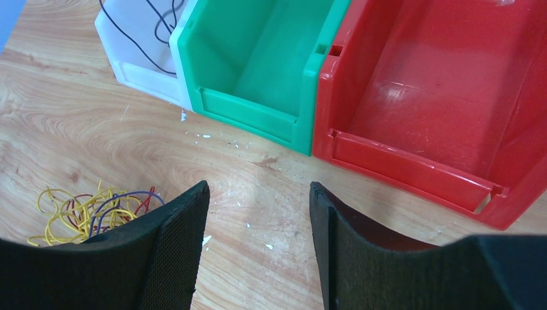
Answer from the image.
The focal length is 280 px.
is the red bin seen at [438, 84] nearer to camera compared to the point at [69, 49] Yep.
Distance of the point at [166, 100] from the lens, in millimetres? The point at [166, 100] sits about 273 mm away.
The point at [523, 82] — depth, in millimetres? Around 188 mm.
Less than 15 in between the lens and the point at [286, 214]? Yep.
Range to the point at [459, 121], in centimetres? About 19.7 cm.
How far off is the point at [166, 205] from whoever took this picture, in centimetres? Looks like 10.8 cm.
